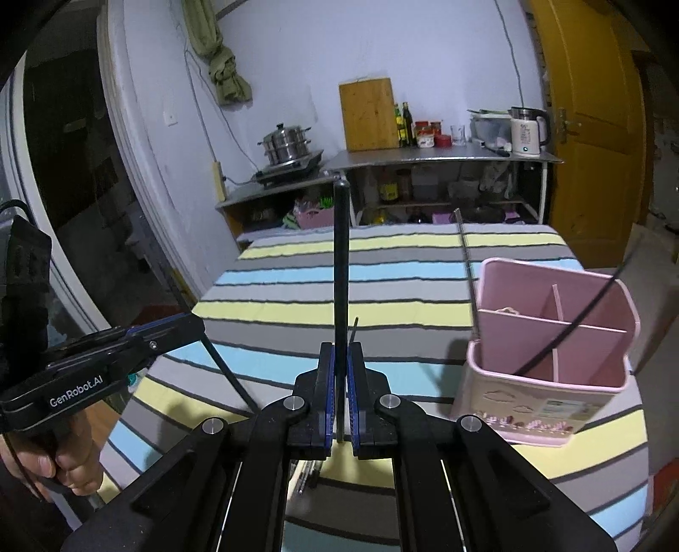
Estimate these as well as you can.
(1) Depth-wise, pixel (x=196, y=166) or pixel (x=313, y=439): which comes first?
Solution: Pixel (x=313, y=439).
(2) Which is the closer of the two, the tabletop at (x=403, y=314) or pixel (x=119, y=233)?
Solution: The tabletop at (x=403, y=314).
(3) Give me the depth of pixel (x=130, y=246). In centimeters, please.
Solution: 211 cm.
